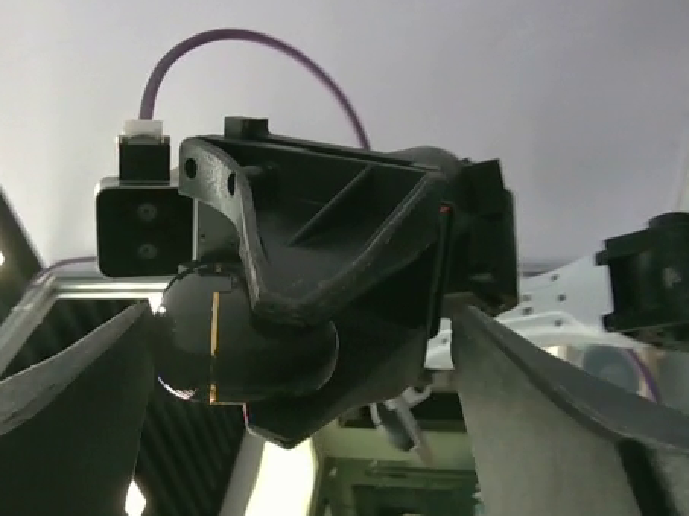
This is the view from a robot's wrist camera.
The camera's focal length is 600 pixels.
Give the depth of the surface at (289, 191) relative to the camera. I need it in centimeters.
20.2 cm

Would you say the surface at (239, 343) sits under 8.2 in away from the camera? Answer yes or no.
Yes

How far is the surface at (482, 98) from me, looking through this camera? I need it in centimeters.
67.3 cm

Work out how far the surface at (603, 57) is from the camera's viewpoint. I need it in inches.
24.7 in

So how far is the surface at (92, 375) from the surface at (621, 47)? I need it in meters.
0.661 m

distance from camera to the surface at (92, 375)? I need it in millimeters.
100 mm

